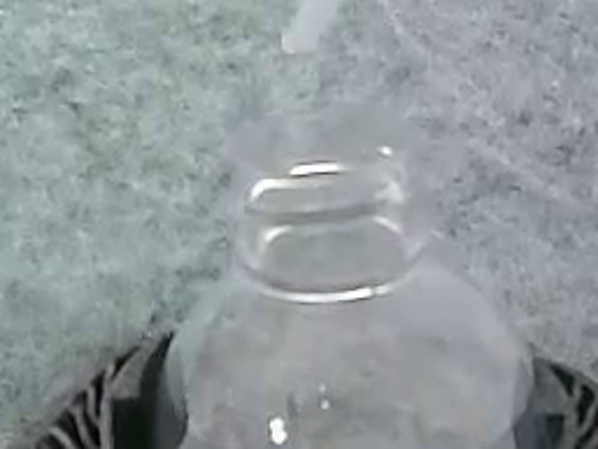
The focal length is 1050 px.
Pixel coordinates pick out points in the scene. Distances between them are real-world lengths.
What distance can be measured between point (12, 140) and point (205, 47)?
2.40 inches

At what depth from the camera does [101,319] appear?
0.243 metres

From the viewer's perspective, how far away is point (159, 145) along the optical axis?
10.85 inches

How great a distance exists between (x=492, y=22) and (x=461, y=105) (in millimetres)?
40

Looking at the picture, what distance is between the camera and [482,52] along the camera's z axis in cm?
31.6

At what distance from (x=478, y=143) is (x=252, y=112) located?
6.4 centimetres

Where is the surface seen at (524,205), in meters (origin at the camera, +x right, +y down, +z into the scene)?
(0.061, -0.005, 0.281)

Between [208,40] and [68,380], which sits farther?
[208,40]

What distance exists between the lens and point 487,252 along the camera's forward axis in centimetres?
27.0

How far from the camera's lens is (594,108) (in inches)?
12.17

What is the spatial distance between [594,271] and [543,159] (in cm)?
3.8

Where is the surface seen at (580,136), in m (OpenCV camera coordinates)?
(0.083, -0.026, 0.301)

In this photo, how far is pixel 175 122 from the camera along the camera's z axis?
11.07 inches

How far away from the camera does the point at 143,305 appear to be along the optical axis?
247 millimetres

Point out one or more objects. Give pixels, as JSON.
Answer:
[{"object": "clear bottle", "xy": [331, 371]}]

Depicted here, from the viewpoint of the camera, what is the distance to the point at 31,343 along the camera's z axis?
0.779ft
